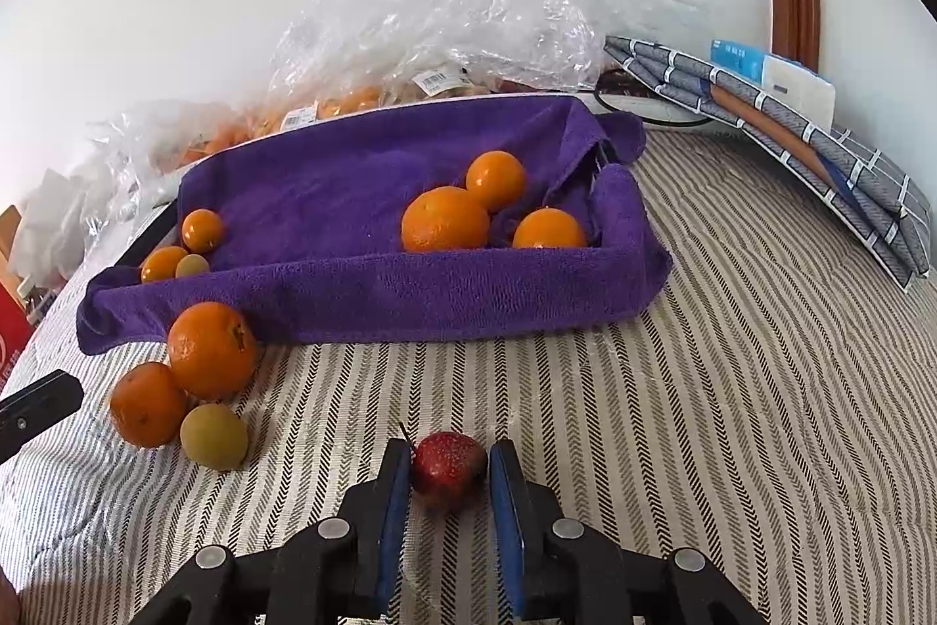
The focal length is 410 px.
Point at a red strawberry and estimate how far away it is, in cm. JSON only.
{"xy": [447, 472], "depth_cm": 11.1}
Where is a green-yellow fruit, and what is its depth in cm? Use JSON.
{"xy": [215, 434], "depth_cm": 13.1}
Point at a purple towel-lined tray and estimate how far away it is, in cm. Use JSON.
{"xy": [343, 184], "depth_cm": 26.7}
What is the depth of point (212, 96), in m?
0.408
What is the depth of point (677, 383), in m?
0.133
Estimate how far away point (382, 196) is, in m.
0.242
